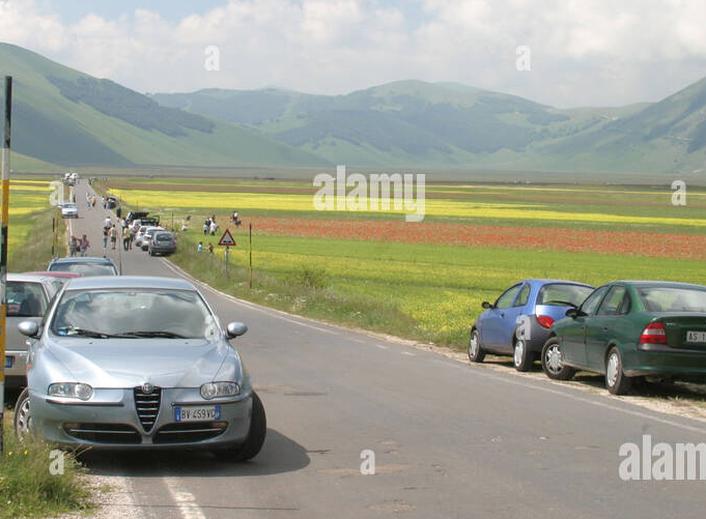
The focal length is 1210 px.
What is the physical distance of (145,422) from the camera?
10138mm

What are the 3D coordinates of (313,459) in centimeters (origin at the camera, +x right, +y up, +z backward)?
(-36, -181, -1102)

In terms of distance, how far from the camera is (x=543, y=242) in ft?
220

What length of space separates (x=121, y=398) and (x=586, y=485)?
3861mm

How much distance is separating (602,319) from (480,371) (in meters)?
3.06

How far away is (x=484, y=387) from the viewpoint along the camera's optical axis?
1680 centimetres

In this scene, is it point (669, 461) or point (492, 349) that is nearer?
point (669, 461)

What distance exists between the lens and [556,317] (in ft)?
64.3

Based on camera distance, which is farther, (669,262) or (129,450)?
(669,262)

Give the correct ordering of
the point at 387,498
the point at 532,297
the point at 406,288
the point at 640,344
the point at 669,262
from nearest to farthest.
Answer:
the point at 387,498 < the point at 640,344 < the point at 532,297 < the point at 406,288 < the point at 669,262

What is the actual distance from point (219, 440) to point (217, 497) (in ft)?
3.63

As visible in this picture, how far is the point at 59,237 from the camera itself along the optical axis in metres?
66.5

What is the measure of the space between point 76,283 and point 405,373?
7204 mm

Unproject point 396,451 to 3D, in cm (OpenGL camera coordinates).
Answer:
(41, -180, -1140)

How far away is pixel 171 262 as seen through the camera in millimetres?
56844

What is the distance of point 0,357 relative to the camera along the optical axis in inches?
369

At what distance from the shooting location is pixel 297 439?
1223 cm

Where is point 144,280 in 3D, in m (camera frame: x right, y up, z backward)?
(-2.13, -0.21, -12.45)

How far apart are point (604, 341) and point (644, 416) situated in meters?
2.82

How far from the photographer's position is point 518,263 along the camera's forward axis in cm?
5254

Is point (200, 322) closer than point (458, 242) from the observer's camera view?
Yes

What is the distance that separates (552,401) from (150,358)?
21.3 ft

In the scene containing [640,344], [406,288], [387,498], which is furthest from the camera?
[406,288]
